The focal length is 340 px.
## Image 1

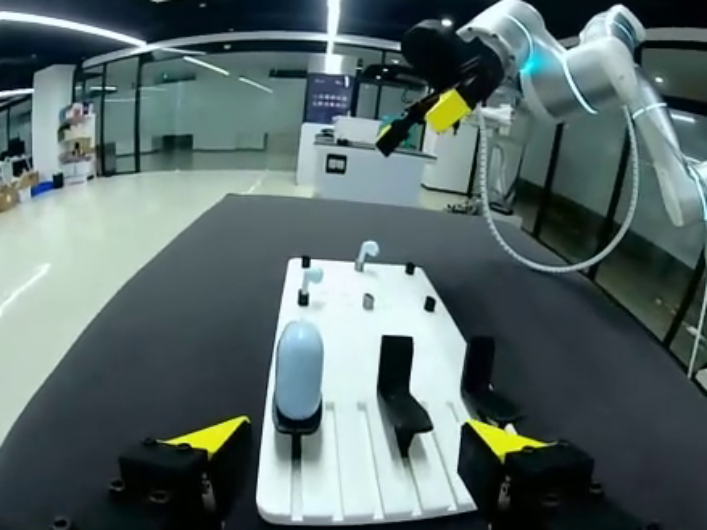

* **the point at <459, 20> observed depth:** 342 cm
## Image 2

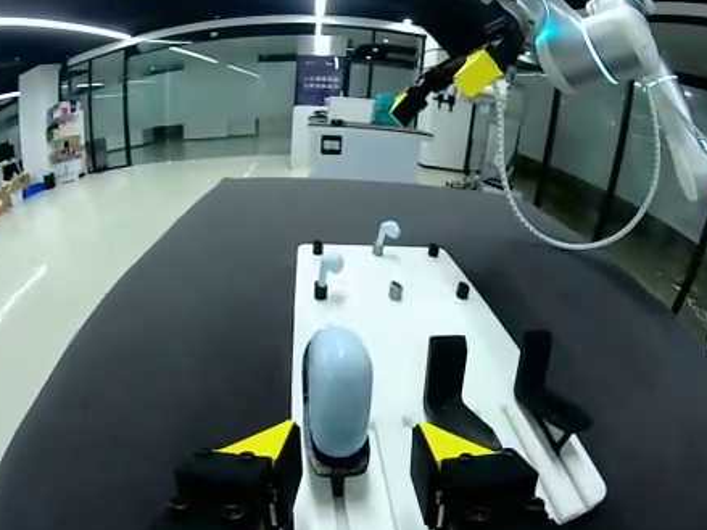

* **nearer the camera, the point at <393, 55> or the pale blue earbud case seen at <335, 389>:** The pale blue earbud case seen at <335, 389>
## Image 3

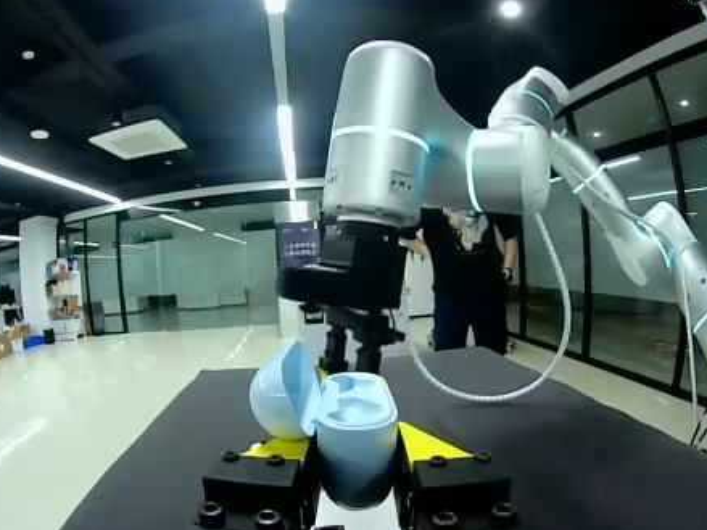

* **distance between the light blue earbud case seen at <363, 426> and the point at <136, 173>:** 548 cm
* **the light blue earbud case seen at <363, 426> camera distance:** 9 cm
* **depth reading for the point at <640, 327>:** 189 cm
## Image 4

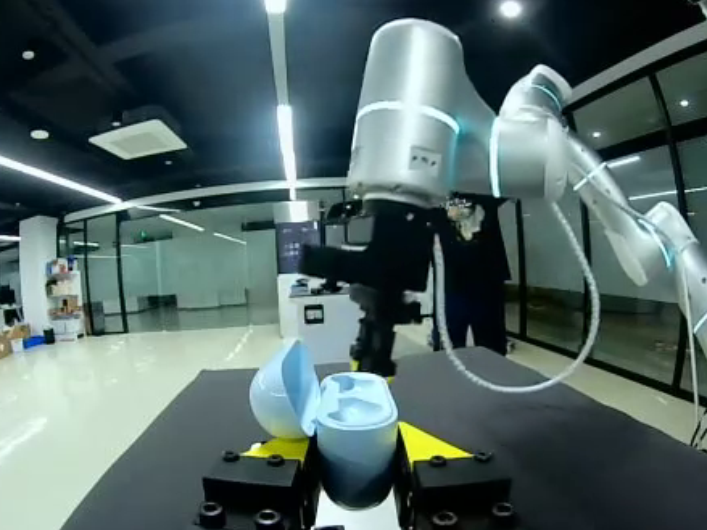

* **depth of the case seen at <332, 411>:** 10 cm
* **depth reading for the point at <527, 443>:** 32 cm
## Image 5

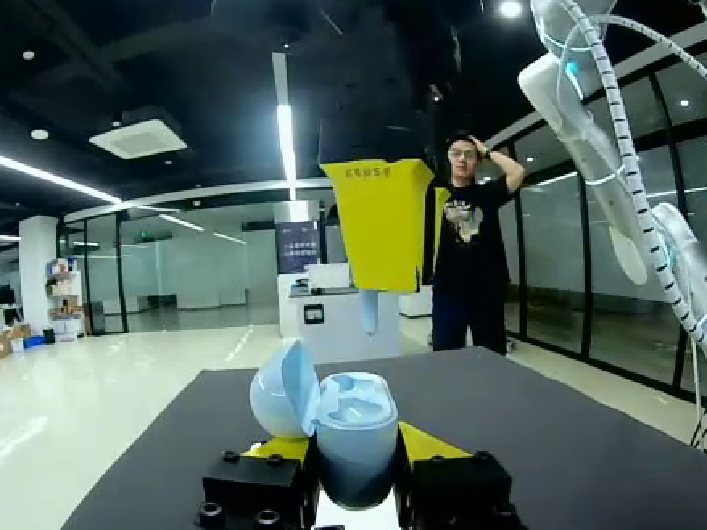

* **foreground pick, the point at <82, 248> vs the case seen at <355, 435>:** The case seen at <355, 435>
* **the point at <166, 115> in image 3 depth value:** 285 cm
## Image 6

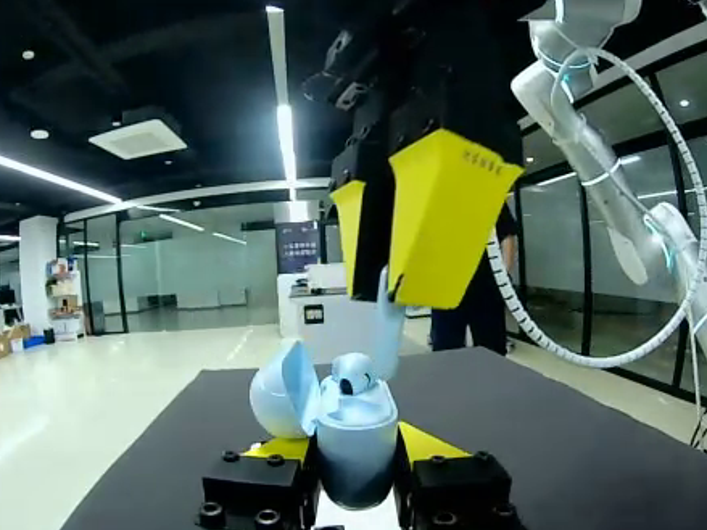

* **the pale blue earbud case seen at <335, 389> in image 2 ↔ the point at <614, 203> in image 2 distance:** 317 cm
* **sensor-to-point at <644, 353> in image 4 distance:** 177 cm
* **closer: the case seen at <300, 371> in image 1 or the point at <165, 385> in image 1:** The case seen at <300, 371> in image 1
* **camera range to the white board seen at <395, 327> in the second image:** 24 cm
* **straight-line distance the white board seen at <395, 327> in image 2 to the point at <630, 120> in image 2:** 312 cm
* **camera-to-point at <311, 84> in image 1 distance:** 378 cm
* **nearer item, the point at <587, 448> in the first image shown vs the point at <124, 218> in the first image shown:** The point at <587, 448> in the first image shown
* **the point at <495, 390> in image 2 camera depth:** 18 cm
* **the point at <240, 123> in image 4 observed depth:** 360 cm
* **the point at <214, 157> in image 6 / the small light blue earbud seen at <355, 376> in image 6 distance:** 495 cm
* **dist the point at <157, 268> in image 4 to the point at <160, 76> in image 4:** 327 cm
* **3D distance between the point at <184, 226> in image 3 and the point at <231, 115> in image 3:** 230 cm
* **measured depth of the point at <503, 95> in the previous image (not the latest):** 305 cm
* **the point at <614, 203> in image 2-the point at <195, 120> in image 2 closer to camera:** The point at <614, 203> in image 2
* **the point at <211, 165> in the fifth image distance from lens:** 460 cm
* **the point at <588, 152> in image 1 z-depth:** 261 cm
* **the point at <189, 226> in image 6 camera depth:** 494 cm
